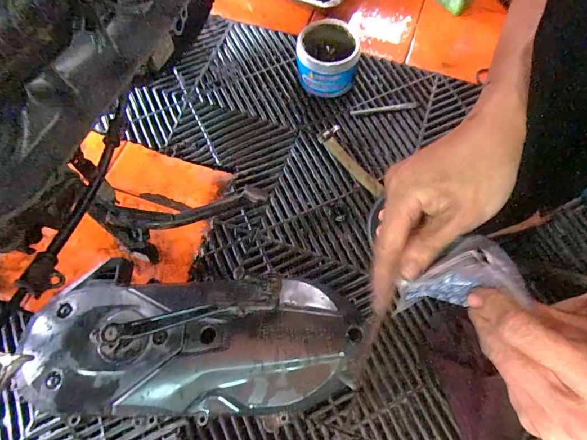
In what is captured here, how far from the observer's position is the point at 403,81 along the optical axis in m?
0.643

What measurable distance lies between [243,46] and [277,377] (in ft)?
1.895

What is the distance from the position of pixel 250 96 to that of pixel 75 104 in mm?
318

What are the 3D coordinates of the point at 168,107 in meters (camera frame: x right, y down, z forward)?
(-0.213, -0.194, 0.634)

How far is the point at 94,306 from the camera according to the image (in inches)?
17.35

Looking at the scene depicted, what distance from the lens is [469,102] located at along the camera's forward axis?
0.621 metres

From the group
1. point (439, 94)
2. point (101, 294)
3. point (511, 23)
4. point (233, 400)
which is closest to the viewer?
point (511, 23)

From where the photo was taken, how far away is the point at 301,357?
402mm

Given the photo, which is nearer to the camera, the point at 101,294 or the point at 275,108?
the point at 101,294

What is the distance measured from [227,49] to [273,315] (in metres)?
0.514

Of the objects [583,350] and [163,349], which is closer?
[583,350]

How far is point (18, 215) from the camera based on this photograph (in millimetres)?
317

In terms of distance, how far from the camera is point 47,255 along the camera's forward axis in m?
0.295

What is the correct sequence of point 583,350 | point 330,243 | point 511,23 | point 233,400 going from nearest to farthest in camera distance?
point 583,350
point 511,23
point 233,400
point 330,243

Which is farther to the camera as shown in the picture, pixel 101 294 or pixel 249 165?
pixel 249 165

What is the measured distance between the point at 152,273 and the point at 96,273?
0.235 ft

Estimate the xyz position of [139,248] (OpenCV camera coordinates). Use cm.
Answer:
(-21.4, 3.9, 52.1)

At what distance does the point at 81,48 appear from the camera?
369 millimetres

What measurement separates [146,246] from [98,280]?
0.084m

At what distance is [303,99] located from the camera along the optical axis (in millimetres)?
640

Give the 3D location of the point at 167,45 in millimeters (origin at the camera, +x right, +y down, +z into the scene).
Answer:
(-145, -201, 425)

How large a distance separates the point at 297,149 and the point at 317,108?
90 millimetres

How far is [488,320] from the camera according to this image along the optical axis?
21.8 cm
